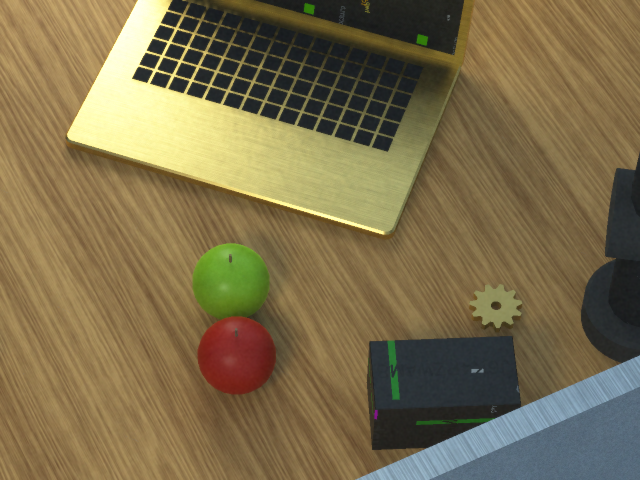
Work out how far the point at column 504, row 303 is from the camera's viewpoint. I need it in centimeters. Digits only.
208

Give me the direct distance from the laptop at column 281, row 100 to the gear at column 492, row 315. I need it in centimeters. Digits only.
31

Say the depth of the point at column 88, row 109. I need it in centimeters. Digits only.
220

